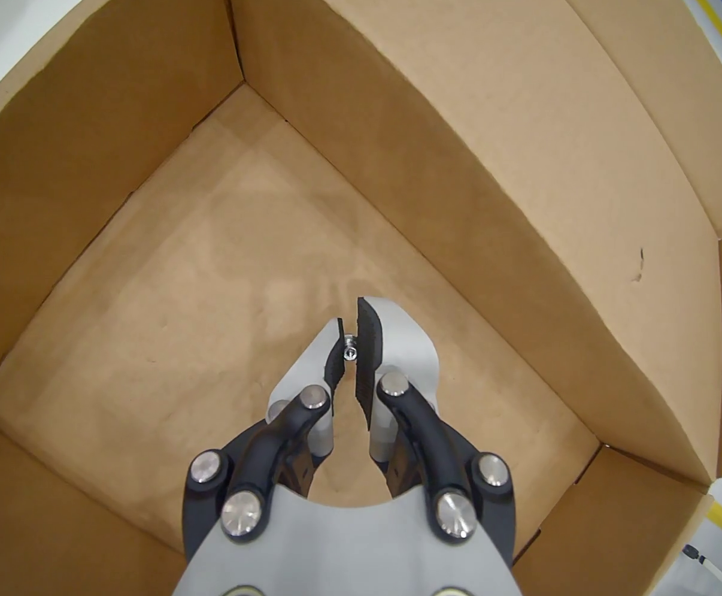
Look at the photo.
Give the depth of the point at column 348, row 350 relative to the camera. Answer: About 4.8 inches.
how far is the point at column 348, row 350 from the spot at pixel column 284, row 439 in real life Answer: About 2.1 inches.
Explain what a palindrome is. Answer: A palindrome is a word or phrase that reads the same forwards and backwards.
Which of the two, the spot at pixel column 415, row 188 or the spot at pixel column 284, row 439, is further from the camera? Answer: The spot at pixel column 415, row 188.
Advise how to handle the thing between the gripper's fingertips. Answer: Grip it firmly so it doesn't slip.
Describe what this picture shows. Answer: A two-fingered robotic gripper holds a small shiny metal part inside an otherwise empty cardboard box.
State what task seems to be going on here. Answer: Picking or placing a small metal part
